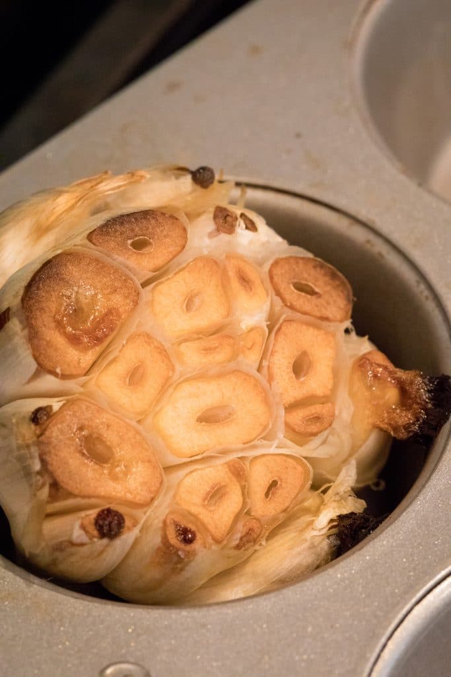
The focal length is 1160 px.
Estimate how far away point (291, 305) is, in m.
0.187
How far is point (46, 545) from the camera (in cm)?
16.2
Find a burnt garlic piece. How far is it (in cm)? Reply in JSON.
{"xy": [354, 529], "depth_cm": 17.7}
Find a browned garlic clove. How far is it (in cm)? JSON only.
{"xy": [74, 311], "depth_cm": 17.1}
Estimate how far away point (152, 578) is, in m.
0.168
